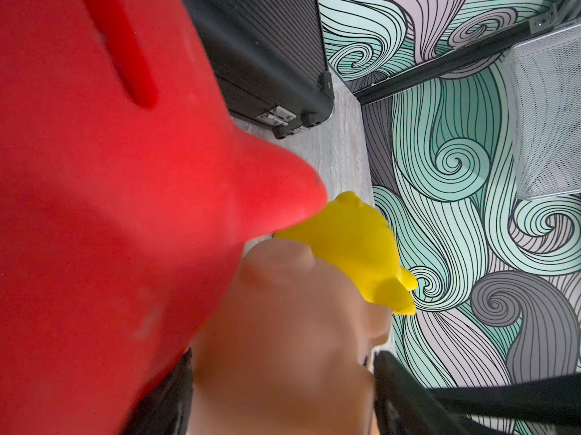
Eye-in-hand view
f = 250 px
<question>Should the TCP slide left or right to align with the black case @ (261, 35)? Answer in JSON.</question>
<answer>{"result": "left"}</answer>
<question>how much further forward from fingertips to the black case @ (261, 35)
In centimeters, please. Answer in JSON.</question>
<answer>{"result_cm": 12.1}</answer>
